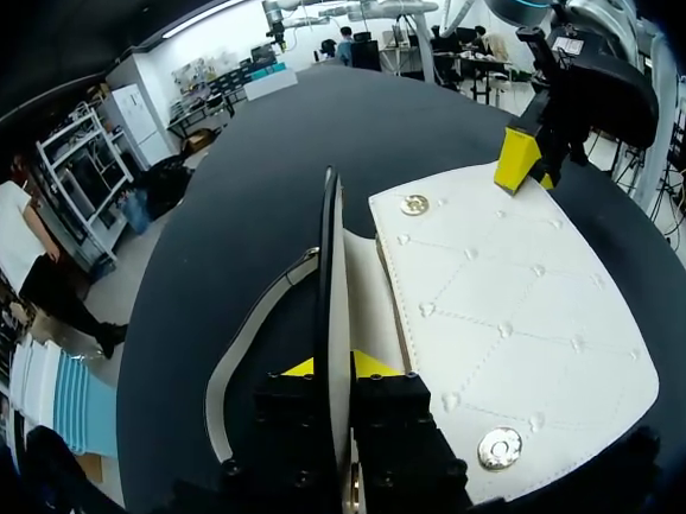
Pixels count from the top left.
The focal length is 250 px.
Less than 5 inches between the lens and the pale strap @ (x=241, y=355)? no
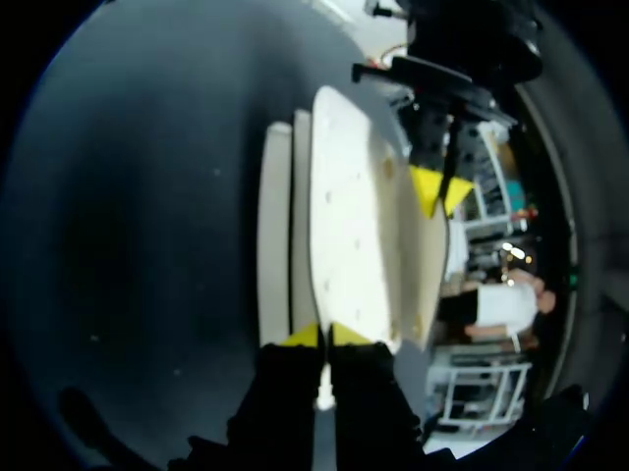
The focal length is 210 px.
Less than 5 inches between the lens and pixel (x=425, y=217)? no
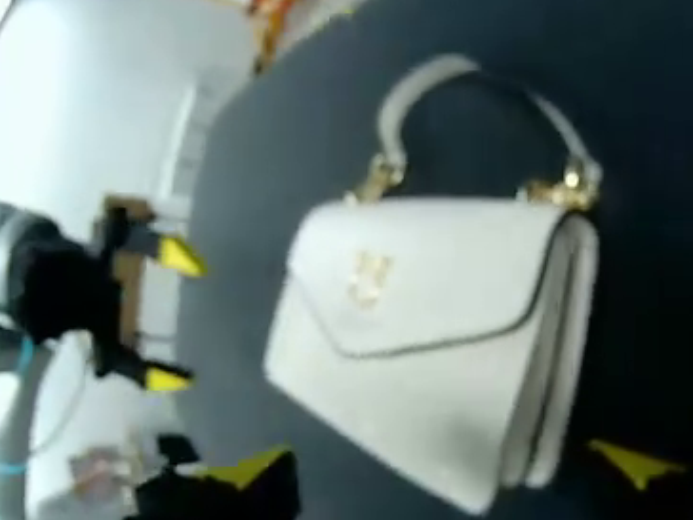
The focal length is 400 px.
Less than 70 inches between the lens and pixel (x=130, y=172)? no
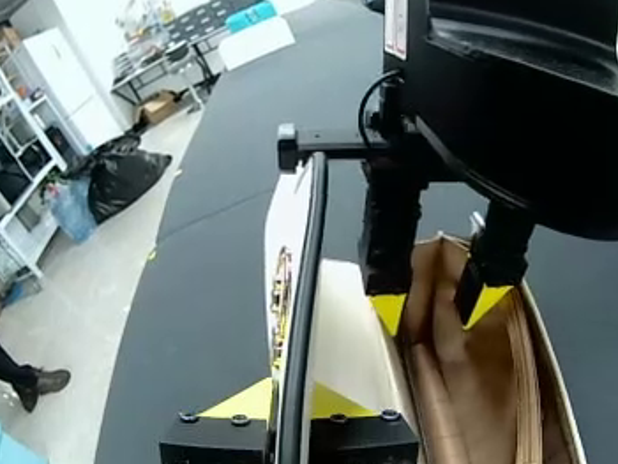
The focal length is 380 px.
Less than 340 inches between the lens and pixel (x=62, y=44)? yes
